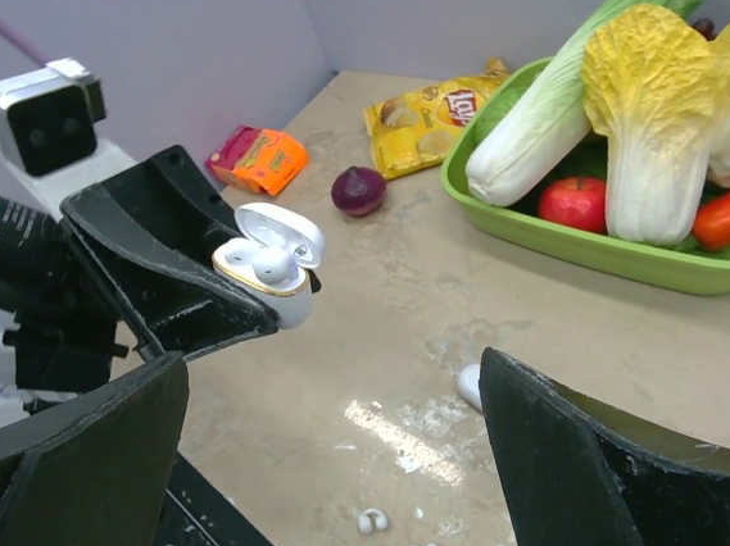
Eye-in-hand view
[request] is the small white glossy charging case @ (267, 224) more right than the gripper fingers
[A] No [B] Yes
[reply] A
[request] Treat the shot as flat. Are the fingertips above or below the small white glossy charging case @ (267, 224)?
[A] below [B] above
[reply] A
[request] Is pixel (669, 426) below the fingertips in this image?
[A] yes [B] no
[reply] A
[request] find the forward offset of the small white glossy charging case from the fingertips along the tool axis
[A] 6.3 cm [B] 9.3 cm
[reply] B
